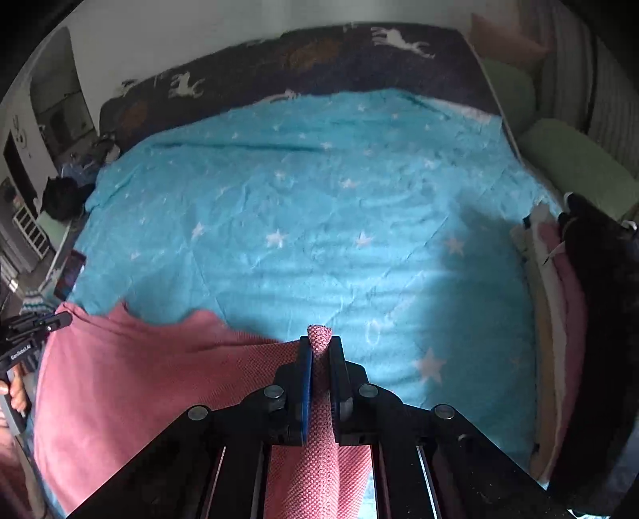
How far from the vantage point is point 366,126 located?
575 mm

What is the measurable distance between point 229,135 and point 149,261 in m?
0.535

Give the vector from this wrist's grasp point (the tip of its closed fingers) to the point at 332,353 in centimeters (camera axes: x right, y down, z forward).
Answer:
(0.4, -0.4, -2.3)

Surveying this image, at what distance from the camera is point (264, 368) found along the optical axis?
0.144m

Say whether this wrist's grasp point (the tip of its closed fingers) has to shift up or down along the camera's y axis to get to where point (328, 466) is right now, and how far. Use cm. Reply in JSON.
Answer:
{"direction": "down", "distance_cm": 4.2}

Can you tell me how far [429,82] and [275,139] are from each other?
0.583 meters

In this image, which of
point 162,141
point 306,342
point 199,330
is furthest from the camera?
point 162,141

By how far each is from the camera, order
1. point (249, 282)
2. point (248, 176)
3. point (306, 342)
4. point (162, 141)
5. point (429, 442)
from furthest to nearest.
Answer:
point (162, 141), point (248, 176), point (249, 282), point (306, 342), point (429, 442)

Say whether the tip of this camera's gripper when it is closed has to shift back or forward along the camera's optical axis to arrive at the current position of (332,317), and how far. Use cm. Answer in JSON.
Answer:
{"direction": "forward", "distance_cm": 6.0}

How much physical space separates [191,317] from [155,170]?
2.627 feet

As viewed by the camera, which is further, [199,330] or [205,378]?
[199,330]

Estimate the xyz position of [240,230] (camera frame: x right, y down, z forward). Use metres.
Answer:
(-0.095, -0.059, 0.277)

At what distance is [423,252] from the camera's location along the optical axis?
0.745 ft

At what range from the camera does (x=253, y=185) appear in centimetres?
34.4

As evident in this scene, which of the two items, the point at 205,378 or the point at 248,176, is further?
the point at 248,176

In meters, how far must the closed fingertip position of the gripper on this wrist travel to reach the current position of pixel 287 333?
0.061

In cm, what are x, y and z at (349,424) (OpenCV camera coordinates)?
(0.9, 4.6, 6.8)

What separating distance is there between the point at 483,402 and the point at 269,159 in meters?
0.486

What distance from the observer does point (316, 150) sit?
1.842ft

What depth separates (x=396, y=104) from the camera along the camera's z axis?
578 millimetres

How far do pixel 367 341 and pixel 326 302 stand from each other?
4.7cm

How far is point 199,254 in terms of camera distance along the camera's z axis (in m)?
0.262

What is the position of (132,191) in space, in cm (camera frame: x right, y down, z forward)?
(-67.0, -31.7, 64.5)

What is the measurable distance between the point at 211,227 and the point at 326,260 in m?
0.167

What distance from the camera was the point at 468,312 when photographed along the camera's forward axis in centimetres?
18.4

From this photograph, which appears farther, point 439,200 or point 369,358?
point 439,200

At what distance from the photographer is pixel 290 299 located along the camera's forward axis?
0.670 ft
